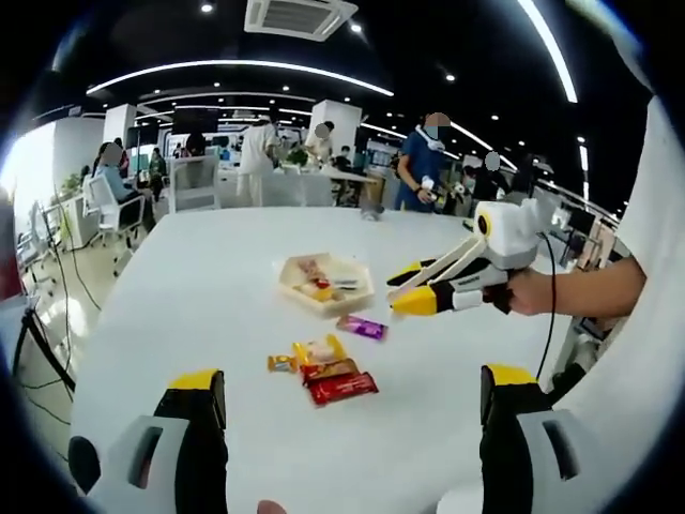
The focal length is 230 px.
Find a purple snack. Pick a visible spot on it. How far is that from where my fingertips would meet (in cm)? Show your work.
Where the fingertips would meet: at (343, 352), depth ≈ 12.4 cm
Purple snack: at (350, 323), depth ≈ 39.4 cm
Forward = object depth - fingertip depth = 39.4 - 12.4 = 27.0 cm
Right of the fingertips ≈ 0.6 cm
Down from the fingertips ≈ 5.4 cm
Total distance = √(forward² + right² + down²) = √(27.0² + 0.6² + 5.4²) = 27.5 cm
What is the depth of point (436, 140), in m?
1.41
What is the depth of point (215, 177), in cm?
162.2
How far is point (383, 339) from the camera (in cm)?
38.4
